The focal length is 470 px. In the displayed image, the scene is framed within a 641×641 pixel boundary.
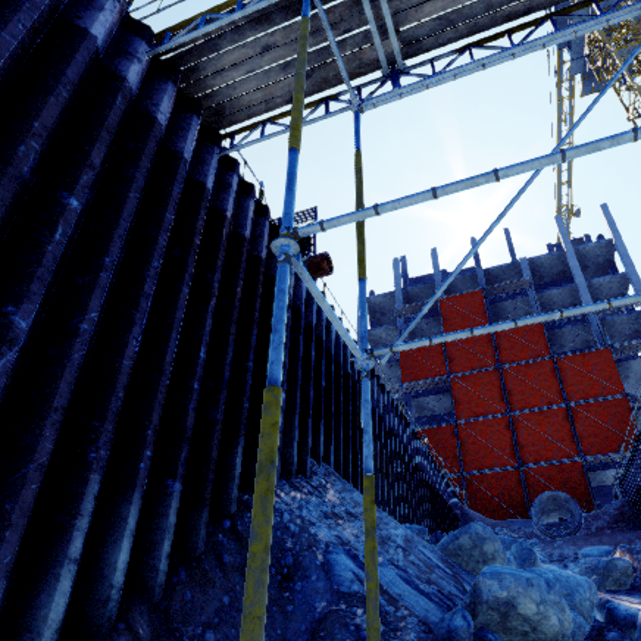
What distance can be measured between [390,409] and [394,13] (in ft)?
32.9

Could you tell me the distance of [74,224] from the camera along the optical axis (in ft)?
14.7

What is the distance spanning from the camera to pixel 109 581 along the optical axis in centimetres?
383

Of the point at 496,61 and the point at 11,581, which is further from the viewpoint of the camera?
the point at 496,61

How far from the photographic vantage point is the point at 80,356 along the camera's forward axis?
413cm

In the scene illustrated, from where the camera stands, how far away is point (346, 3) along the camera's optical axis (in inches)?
239

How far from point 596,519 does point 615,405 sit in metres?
12.8

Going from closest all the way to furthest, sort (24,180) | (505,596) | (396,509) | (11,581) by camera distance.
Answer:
(11,581), (24,180), (505,596), (396,509)

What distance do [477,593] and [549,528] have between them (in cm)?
2024

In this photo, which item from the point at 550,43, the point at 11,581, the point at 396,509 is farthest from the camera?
the point at 396,509

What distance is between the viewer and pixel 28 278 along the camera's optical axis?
3.92 metres

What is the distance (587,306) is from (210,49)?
577cm

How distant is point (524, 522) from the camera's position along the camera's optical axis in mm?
25902

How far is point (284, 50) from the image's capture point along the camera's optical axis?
258 inches

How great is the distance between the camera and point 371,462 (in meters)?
3.53

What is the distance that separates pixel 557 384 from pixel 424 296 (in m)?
17.4

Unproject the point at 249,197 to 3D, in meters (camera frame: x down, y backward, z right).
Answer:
(-1.97, -8.01, -1.11)

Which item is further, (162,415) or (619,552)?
(619,552)

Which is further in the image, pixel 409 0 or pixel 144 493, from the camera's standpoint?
pixel 409 0

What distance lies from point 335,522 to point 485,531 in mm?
3587

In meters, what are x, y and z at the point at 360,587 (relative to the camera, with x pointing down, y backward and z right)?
(2.82, -4.73, 0.44)

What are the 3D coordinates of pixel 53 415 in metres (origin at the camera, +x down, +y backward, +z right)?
(0.74, -3.77, -2.01)

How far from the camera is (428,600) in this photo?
16.9 feet
